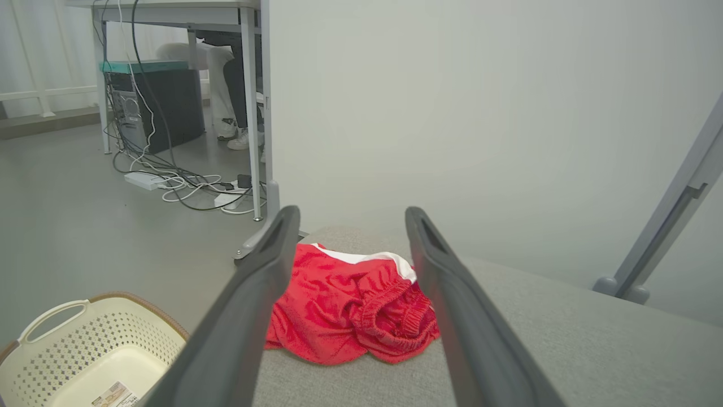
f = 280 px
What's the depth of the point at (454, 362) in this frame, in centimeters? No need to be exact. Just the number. 6
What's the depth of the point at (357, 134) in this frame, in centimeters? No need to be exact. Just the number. 74
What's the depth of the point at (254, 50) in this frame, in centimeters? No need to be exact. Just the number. 89
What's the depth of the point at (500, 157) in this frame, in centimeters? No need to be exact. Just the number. 63
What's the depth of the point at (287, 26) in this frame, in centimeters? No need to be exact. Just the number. 70
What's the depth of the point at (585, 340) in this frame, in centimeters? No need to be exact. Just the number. 31
